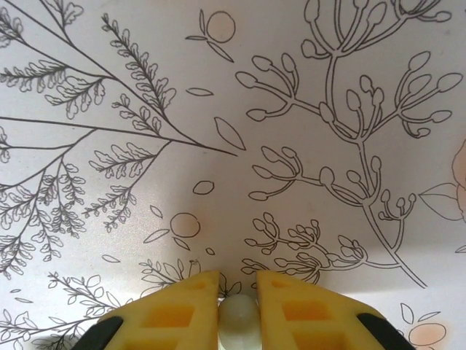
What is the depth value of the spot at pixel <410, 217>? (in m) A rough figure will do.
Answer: ~0.08 metres
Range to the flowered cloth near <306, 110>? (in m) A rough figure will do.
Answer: ~0.07 metres
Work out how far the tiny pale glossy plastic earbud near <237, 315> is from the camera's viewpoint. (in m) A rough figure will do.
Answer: ~0.08 metres
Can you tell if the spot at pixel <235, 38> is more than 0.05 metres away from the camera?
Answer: Yep
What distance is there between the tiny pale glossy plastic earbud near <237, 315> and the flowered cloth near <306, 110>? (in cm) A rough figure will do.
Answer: ~6 centimetres
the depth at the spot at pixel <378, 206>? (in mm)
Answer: ~83 millimetres
